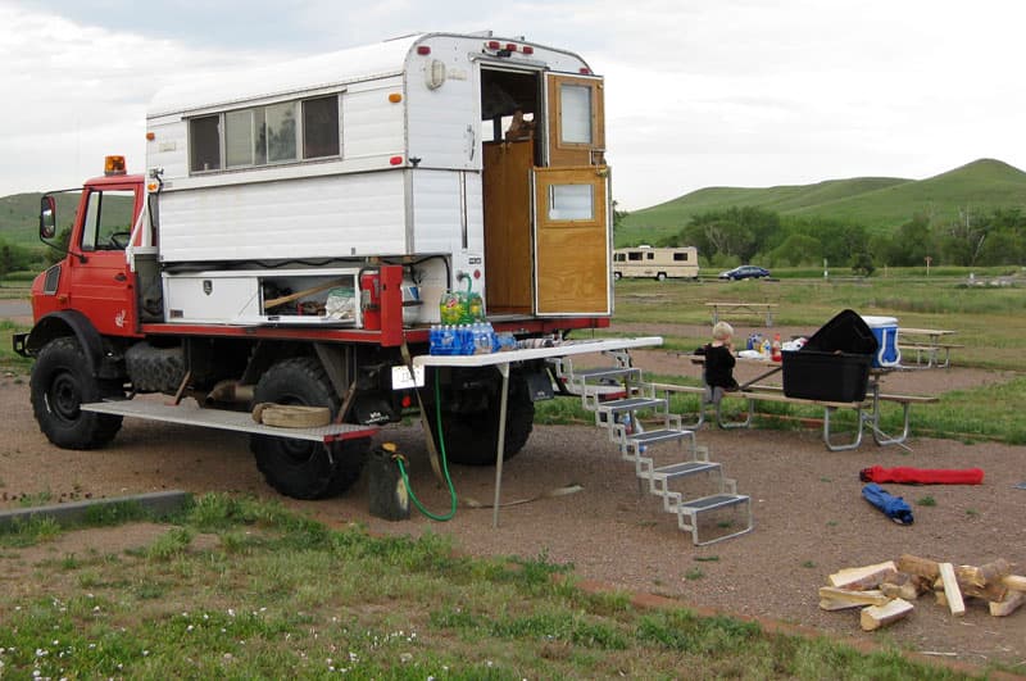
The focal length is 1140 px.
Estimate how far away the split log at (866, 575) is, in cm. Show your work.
Edges: (827, 583), (896, 571)
Real span ≈ 38.9 cm
Apparent span = sqrt((896 - 827)^2 + (583 - 571)^2) = 70 px
Distance = focal length * real span / apparent span = 1140 * 38.9 / 70 = 633.5 cm
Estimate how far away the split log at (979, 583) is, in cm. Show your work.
Edges: (955, 571), (1011, 571)
Real span ≈ 30.4 cm
Apparent span = 1011 - 955 = 56 px
Distance = focal length * real span / apparent span = 1140 * 30.4 / 56 = 618.9 cm
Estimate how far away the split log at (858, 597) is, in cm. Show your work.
Edges: (819, 598), (889, 598)
Real span ≈ 37.5 cm
Apparent span = 889 - 819 = 70 px
Distance = focal length * real span / apparent span = 1140 * 37.5 / 70 = 610.7 cm
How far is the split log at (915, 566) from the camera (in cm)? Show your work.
Edges: (897, 559), (940, 573)
Real span ≈ 25.7 cm
Apparent span = sqrt((940 - 897)^2 + (573 - 559)^2) = 45 px
Distance = focal length * real span / apparent span = 1140 * 25.7 / 45 = 651.1 cm
